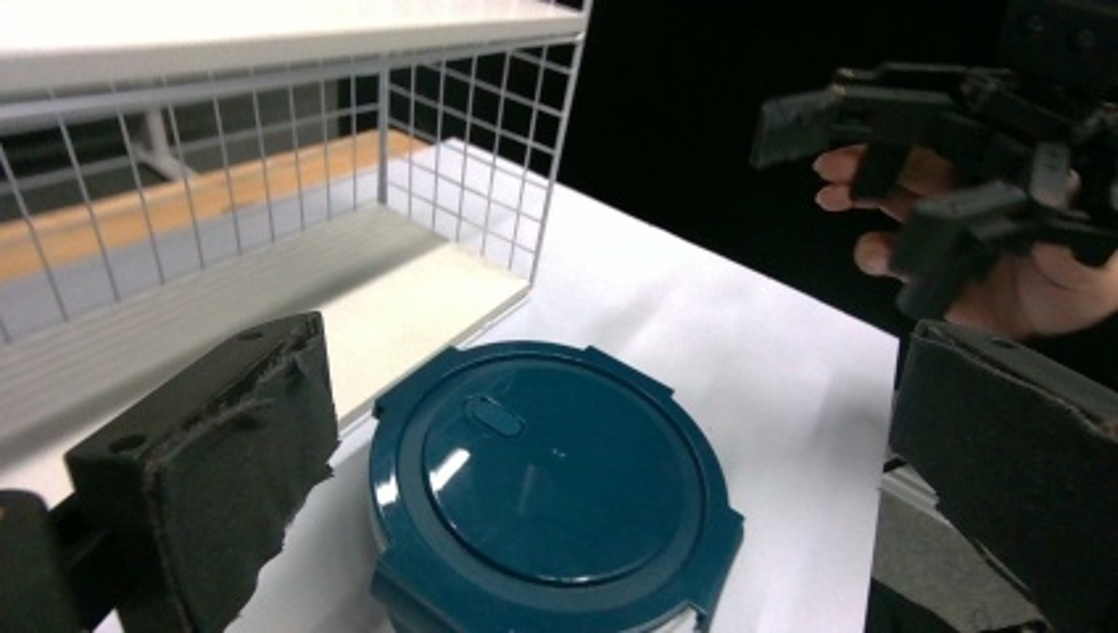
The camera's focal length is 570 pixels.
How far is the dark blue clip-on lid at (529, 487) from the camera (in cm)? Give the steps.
Real size ~ 13.9 cm
Edges: (373, 487), (723, 487)
Size in pixels = 723 - 373 = 350 px
Distance = focal length * real size / size in pixels = 570 * 13.9 / 350 = 22.6 cm
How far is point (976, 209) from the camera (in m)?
0.172
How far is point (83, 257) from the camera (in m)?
0.361
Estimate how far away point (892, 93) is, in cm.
23.7
